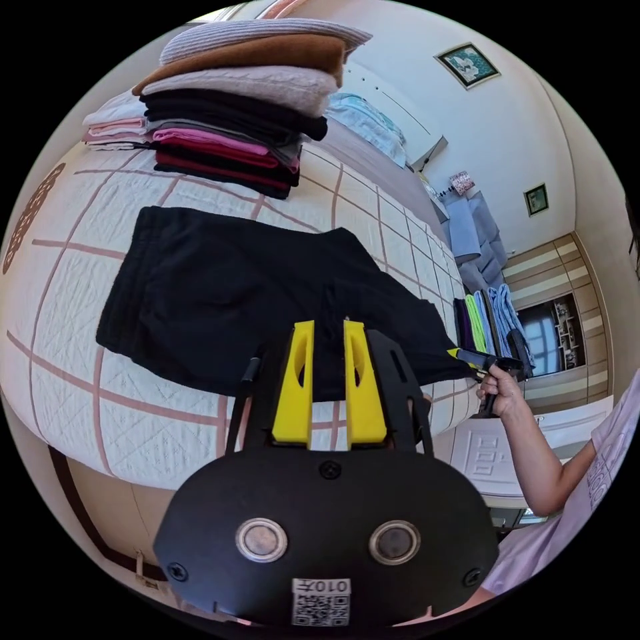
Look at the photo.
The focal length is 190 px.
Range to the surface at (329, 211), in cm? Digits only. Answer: 41.8
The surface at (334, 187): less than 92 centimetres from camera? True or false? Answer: True.
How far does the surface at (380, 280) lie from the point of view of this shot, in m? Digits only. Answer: 0.409
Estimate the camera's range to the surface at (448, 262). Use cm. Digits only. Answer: 88.2
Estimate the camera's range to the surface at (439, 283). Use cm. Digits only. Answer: 69.3
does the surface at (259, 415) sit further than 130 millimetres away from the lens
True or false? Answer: False.
